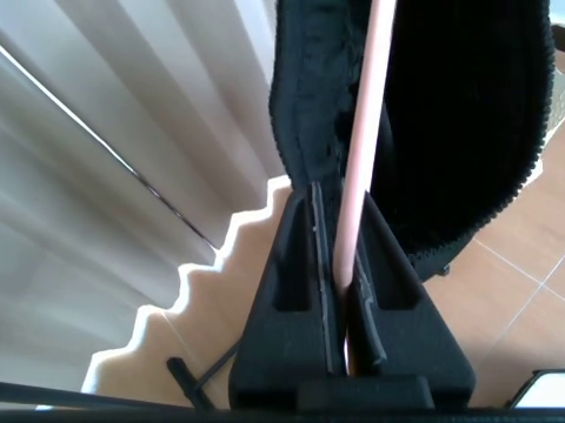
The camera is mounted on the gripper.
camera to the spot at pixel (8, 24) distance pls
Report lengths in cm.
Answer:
62 cm
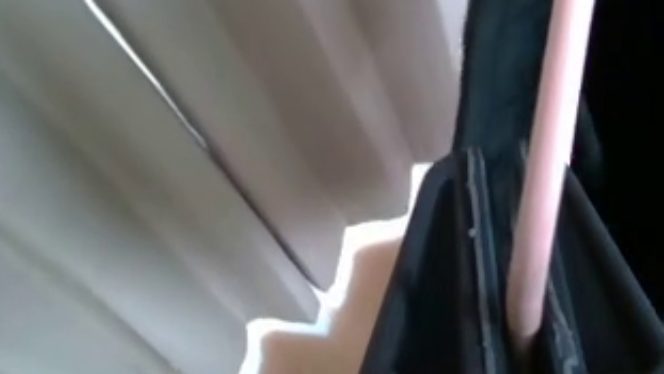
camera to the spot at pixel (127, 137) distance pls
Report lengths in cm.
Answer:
94 cm
